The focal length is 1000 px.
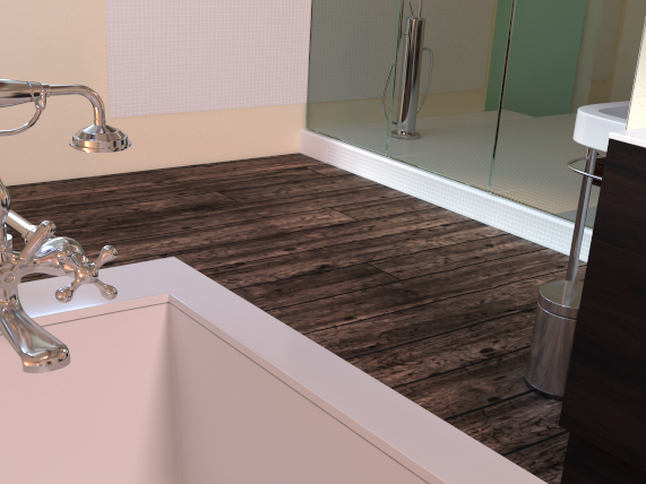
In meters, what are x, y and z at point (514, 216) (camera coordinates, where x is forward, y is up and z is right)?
(4.05, 0.10, 0.78)

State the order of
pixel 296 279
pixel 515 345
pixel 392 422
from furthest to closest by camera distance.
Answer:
pixel 296 279 > pixel 515 345 > pixel 392 422

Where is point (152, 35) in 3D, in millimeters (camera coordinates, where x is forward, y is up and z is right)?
(4557, 921, -760)

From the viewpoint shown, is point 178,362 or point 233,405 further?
point 178,362

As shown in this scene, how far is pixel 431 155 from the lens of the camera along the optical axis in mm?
4441

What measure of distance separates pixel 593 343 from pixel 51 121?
3049mm

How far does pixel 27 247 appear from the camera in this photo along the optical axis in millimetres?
1176

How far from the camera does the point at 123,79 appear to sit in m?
4.54

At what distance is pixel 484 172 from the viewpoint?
419 centimetres

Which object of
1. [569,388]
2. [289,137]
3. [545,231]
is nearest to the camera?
[569,388]

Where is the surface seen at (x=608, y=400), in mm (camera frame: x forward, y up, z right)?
(1997, -322, 578)

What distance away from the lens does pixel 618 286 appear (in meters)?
1.92

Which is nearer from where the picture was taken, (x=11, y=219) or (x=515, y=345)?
(x=11, y=219)

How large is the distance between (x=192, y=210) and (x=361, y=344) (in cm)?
143

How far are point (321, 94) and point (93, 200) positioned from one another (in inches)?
53.7

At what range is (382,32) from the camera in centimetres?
458

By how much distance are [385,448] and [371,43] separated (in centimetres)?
371

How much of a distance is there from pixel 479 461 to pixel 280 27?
4061 mm

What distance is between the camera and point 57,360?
1122 mm

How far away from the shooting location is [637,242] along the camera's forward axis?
186cm

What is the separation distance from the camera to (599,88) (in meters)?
3.63

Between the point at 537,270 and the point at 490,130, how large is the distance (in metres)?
0.73

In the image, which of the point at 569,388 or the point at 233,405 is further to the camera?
the point at 569,388
